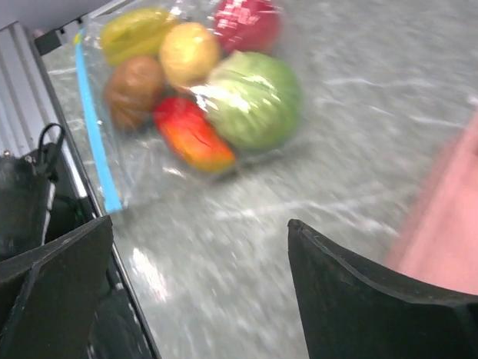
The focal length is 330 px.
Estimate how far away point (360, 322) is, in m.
0.076
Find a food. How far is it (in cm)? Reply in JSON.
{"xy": [194, 141], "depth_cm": 34.5}
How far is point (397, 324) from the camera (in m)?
0.060
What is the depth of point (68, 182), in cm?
40.6
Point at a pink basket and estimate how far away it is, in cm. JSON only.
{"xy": [461, 249], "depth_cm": 33.3}
